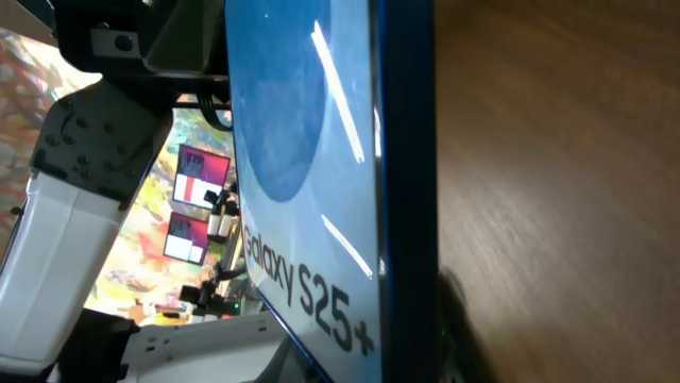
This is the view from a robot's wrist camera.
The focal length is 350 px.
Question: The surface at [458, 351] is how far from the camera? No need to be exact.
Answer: 41 cm

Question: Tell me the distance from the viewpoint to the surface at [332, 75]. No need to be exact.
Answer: 5 cm

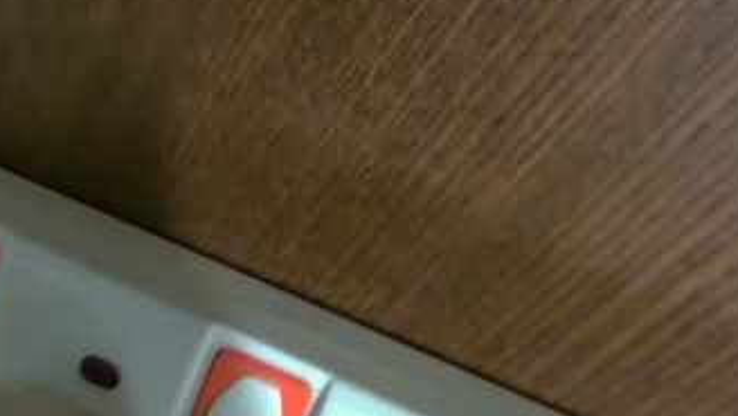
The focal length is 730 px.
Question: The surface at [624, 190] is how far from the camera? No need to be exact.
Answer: 11 cm

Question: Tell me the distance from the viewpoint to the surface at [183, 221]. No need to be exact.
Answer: 12 cm

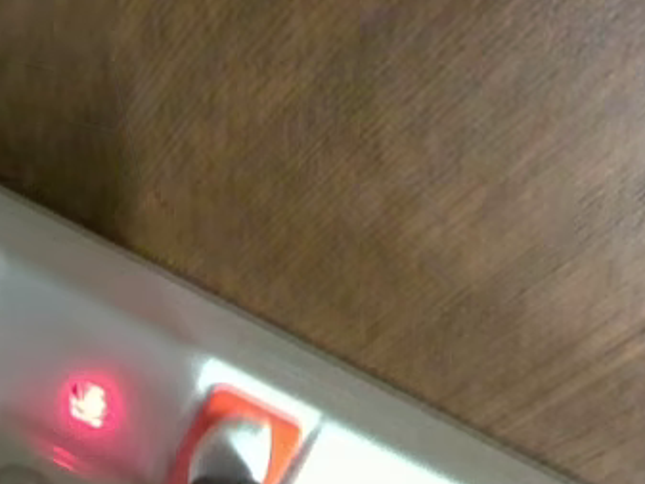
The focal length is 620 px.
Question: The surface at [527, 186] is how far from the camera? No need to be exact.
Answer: 10 cm

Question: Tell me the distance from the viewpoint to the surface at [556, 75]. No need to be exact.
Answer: 9 cm

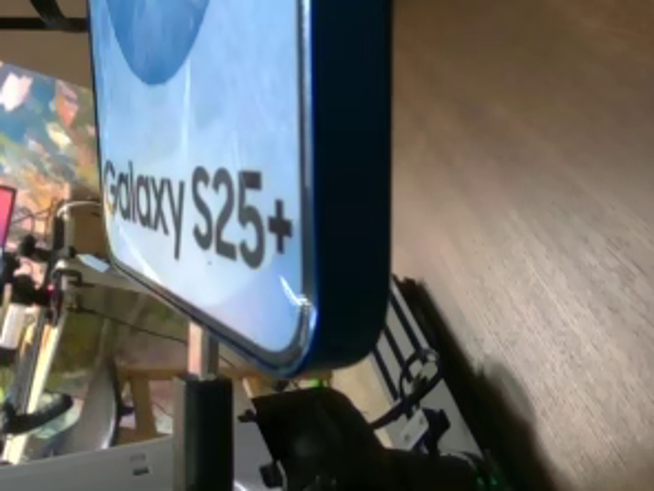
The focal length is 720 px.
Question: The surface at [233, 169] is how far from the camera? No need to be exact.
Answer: 7 cm

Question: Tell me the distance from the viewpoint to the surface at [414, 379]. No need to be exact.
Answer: 53 cm

